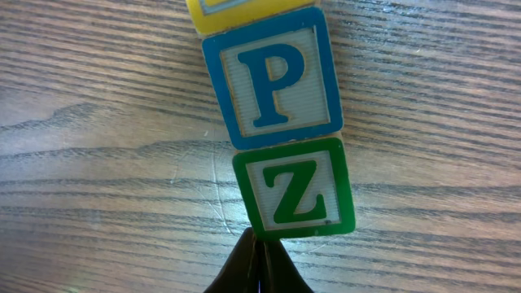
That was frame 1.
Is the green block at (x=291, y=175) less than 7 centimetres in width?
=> Yes
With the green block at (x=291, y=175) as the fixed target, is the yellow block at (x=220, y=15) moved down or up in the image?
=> Down
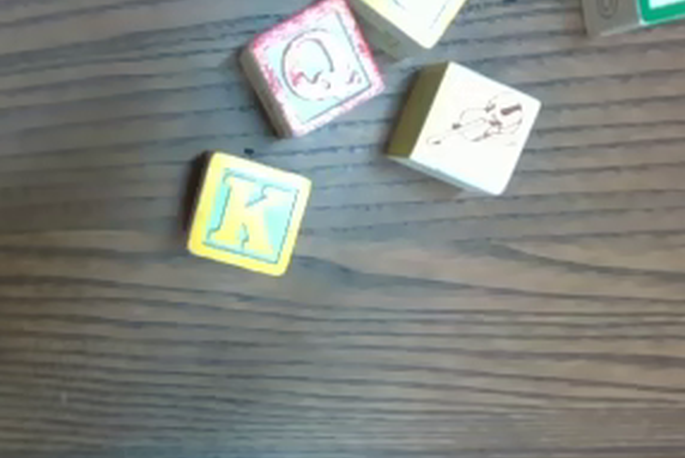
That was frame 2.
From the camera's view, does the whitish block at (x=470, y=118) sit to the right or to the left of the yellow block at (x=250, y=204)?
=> Right
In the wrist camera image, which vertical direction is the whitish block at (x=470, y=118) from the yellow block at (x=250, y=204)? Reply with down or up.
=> Up
